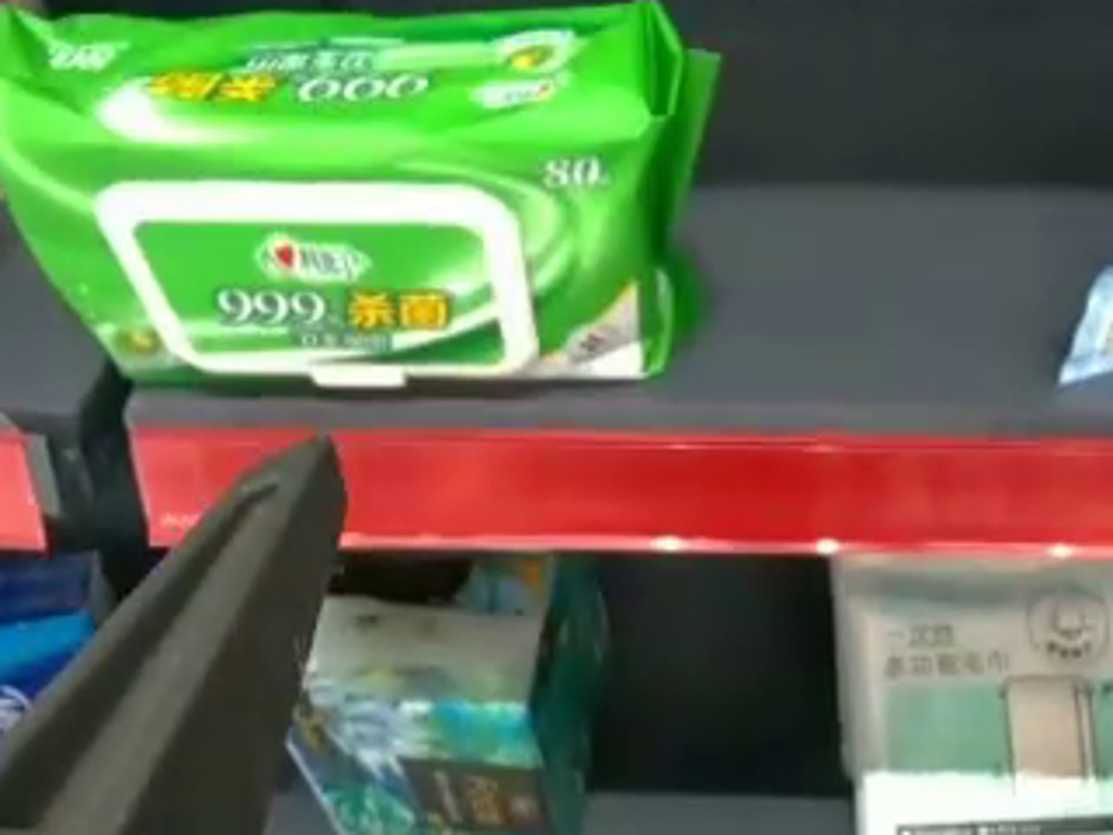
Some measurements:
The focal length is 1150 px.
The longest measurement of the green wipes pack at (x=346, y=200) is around 7.4 in.
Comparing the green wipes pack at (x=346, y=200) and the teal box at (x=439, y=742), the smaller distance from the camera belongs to the green wipes pack.
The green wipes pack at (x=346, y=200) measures 4.3 in across.
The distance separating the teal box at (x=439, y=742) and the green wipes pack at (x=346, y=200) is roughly 12.5 in.
